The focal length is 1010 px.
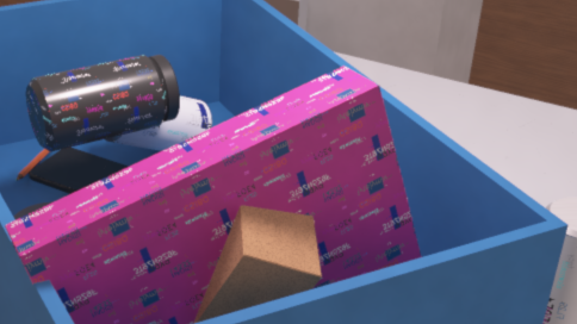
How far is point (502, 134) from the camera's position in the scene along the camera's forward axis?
1290 mm

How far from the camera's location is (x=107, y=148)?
3.925ft

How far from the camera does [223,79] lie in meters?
1.29

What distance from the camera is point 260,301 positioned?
74.9cm

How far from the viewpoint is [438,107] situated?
52.86 inches

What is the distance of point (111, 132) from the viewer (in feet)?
3.35

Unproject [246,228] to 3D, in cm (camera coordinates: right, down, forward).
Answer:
(-3.1, 4.8, 73.3)

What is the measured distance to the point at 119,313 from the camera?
2.412 ft

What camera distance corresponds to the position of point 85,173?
1.13 metres

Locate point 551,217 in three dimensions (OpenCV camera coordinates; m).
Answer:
(0.206, 0.044, 0.812)

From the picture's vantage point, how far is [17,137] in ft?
3.92
